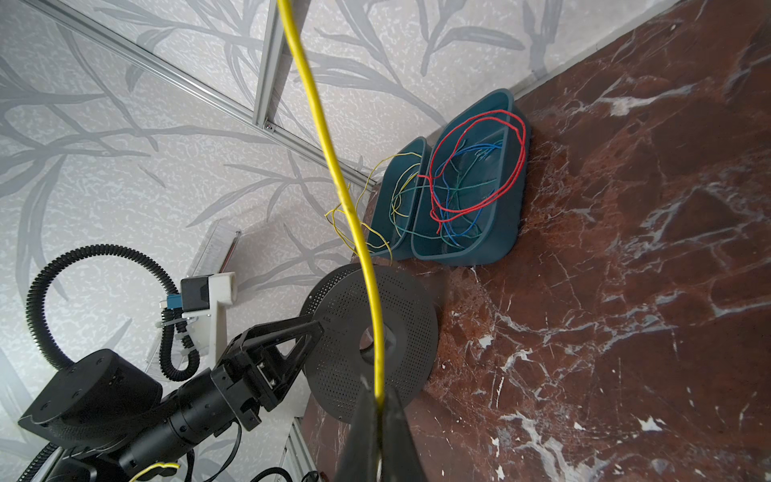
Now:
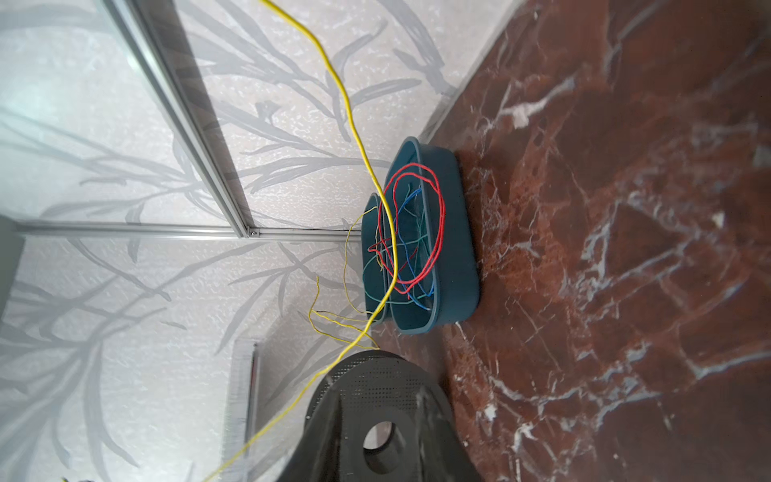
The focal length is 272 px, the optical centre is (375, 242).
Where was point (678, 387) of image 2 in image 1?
[695, 322]
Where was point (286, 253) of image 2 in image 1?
[292, 164]
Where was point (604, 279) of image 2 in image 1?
[657, 243]
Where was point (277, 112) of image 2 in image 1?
[381, 3]
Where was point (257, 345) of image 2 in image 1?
[238, 234]
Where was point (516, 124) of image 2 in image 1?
[613, 112]
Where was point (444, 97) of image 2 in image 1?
[532, 75]
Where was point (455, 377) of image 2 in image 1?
[452, 313]
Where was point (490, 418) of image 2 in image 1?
[484, 346]
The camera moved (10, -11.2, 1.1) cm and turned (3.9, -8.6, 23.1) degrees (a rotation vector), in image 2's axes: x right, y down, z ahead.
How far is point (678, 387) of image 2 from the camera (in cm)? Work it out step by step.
Match in image 1: (695, 322)
Lens distortion: small, but non-square pixels can throw off triangulation
Estimated depth ≈ 15.1 cm
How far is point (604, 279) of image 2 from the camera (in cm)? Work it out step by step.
Match in image 1: (657, 243)
Lens distortion: small
Without the rotation = (657, 243) rotated by (-3.9, 8.6, -23.1) degrees = (728, 123)
Shift in y = 123 - 279 = -156 px
Pixels from centre = 123 - 242 = -119 px
Depth = (focal length · move down - pixels from centre · move ahead) / shift = (272 · (-11.2) - (-119) · 1.1) / (-156) = (-3046.4 - (-130.9)) / (-156) = -2915.5 / (-156) = 18.7 cm
